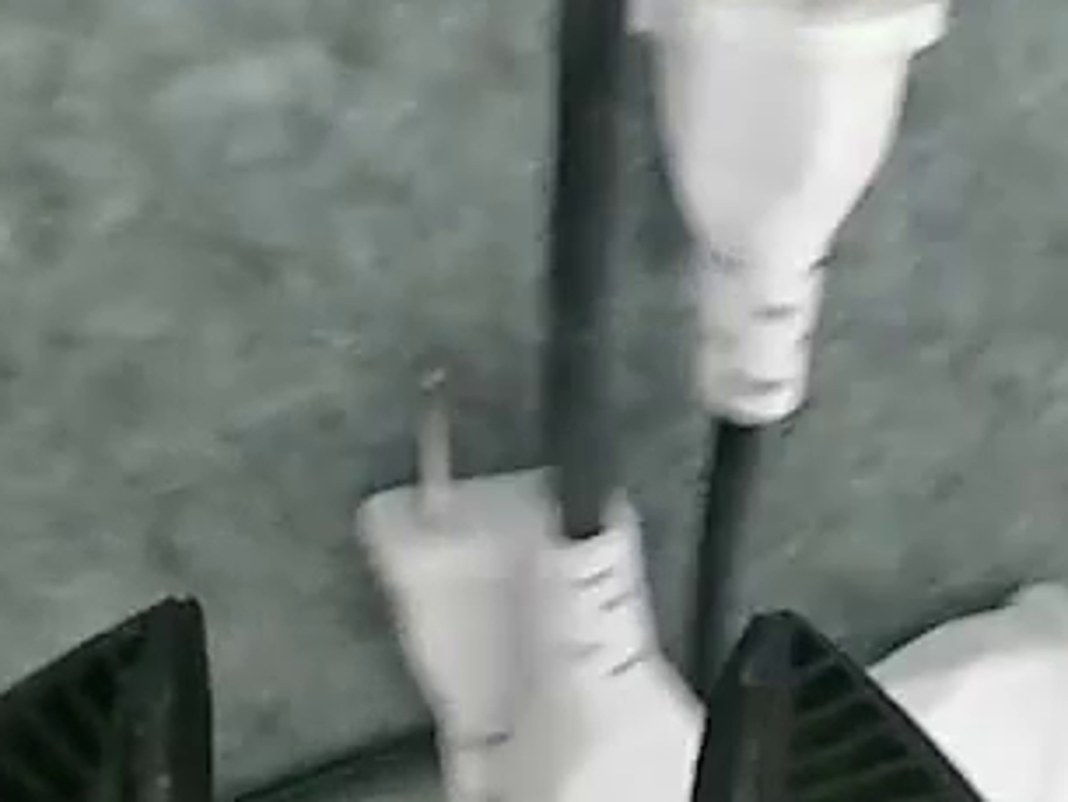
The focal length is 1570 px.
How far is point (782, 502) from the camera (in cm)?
17.1
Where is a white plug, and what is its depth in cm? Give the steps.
Pixel: (786, 57)
Endpoints: (659, 50), (891, 139)
Size in the image = sqrt((891 - 659)^2 + (139 - 50)^2) = 248 px
Real size: about 2.1 cm
Distance = focal length * real size / size in the image = 1570 * 2.1 / 248 = 13.3 cm
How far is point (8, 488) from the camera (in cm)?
15.1
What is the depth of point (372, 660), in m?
0.168
